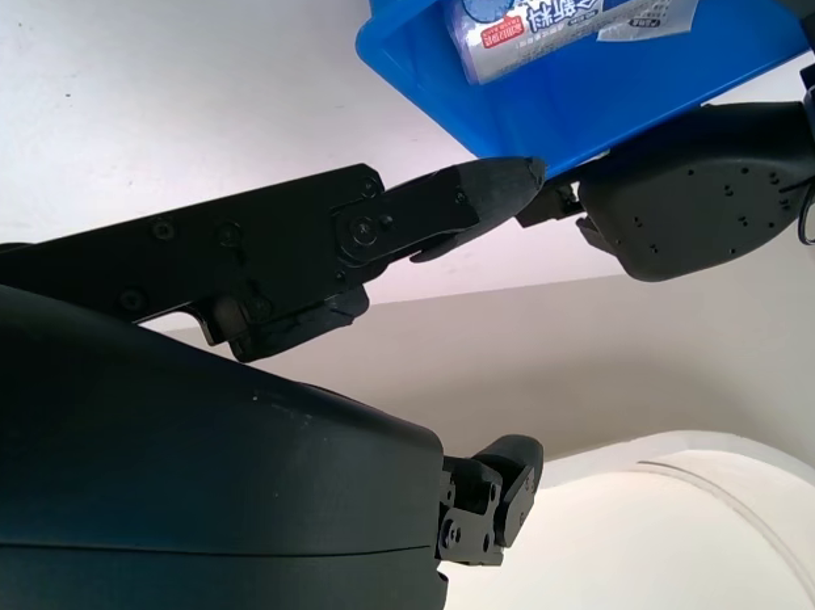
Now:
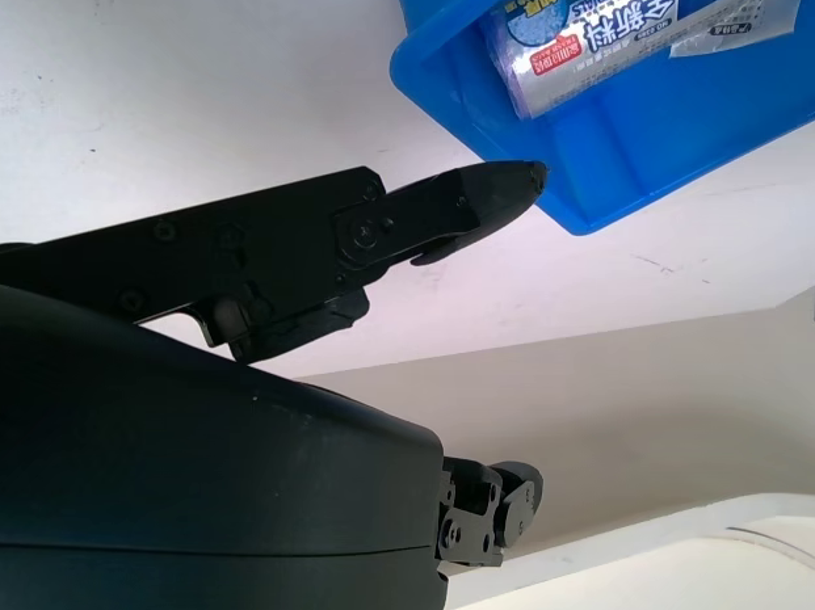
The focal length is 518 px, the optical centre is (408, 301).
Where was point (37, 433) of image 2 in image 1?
on the gripper
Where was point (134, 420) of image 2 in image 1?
on the gripper
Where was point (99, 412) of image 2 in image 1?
on the gripper
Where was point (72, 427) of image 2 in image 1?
on the gripper
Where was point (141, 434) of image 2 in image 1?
on the gripper
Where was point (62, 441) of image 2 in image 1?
on the gripper
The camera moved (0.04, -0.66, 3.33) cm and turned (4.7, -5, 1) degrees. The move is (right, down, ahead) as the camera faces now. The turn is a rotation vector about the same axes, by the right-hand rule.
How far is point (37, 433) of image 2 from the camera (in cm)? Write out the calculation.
Same point in image 1: it moves with the camera, so can't triangulate
Depth by eye ≈ 4.7 cm
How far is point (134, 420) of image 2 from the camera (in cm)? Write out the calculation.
Same point in image 1: it moves with the camera, so can't triangulate
Depth by eye ≈ 5.2 cm
